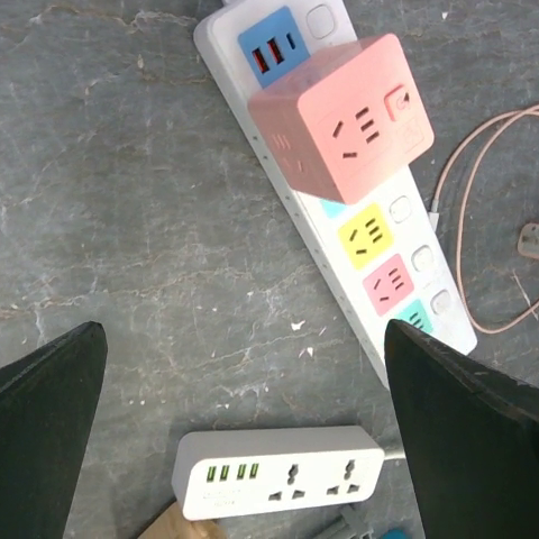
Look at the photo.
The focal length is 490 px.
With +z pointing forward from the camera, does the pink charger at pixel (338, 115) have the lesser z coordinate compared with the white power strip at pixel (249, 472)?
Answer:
yes
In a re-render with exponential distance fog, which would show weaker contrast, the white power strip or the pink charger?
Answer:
the white power strip
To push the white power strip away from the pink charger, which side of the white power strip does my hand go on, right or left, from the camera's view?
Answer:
right
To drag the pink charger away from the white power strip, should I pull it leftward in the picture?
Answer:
no
